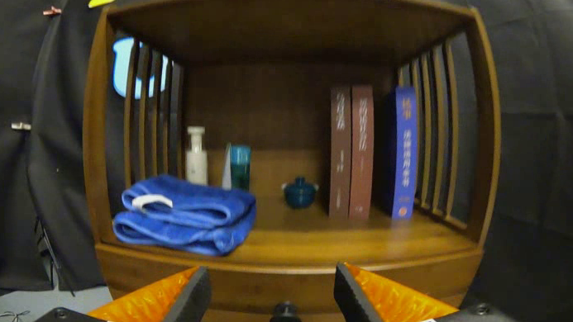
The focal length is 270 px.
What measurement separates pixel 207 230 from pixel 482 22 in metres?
0.50

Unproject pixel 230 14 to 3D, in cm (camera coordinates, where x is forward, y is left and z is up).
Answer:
(33.2, 7.9, 24.3)

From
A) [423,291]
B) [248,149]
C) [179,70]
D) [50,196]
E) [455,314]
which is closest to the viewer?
[455,314]

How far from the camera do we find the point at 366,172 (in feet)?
1.53

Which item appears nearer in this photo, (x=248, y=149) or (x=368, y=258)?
(x=368, y=258)

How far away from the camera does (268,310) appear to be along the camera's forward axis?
0.955 ft

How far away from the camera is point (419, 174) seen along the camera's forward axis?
0.50 meters

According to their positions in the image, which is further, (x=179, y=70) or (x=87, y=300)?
(x=87, y=300)

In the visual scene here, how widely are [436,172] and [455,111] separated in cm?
12.8

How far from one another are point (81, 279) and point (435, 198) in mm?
1584

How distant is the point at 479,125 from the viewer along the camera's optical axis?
0.30m

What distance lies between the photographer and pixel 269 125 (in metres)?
0.63

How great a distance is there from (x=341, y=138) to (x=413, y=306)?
397 millimetres

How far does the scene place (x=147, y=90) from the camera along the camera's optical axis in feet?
1.40

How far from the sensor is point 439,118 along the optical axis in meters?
0.42

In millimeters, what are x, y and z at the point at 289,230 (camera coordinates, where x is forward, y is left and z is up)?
(410, -6, -125)

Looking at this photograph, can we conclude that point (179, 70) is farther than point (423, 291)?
Yes

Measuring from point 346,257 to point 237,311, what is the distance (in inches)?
6.28

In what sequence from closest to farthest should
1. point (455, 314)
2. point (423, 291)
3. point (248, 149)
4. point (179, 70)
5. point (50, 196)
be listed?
1. point (455, 314)
2. point (423, 291)
3. point (248, 149)
4. point (179, 70)
5. point (50, 196)

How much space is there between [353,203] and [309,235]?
0.426 ft

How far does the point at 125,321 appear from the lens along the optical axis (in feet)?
0.24

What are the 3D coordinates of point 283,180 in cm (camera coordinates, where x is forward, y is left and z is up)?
(63.9, 0.8, -5.3)

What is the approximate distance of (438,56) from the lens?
411 mm
